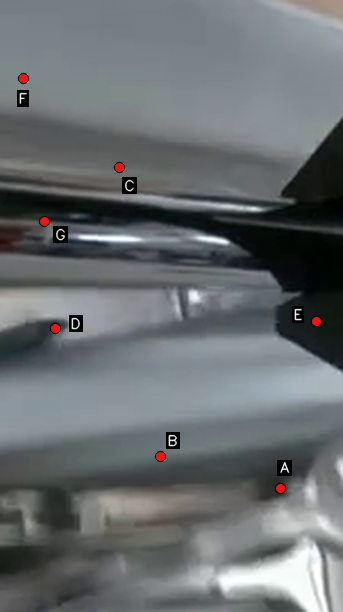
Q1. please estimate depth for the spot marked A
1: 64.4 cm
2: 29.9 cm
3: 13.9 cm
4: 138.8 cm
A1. 3

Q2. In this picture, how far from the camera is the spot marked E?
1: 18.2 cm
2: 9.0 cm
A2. 2

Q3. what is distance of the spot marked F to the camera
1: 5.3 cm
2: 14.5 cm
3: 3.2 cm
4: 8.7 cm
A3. 2

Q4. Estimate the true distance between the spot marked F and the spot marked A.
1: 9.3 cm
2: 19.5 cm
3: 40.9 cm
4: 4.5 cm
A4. 1

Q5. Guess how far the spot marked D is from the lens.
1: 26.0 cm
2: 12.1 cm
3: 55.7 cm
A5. 2

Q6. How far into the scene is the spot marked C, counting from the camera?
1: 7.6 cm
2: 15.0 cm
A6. 2

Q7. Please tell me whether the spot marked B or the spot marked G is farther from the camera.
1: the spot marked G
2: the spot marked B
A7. 2

